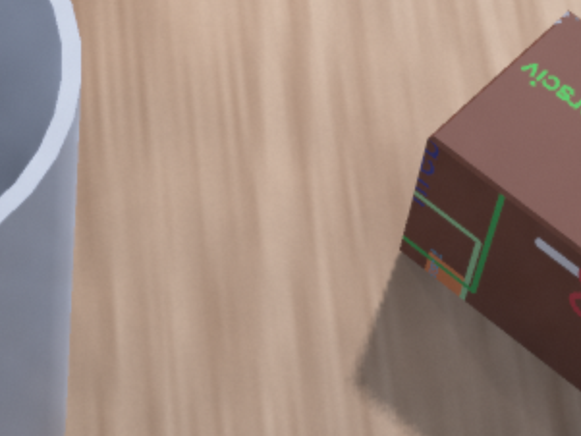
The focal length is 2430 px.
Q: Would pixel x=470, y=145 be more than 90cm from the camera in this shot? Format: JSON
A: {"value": false}
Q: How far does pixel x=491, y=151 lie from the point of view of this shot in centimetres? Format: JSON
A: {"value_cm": 46.3}
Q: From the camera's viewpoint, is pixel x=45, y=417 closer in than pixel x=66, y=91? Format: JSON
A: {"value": false}
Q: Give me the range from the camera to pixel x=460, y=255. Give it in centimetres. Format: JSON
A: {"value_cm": 48.2}
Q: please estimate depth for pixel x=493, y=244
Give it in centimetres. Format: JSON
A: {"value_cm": 47.1}
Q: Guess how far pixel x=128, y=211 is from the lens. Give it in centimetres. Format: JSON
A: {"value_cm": 49.6}
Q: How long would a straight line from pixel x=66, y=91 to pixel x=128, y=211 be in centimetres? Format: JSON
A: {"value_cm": 12.4}
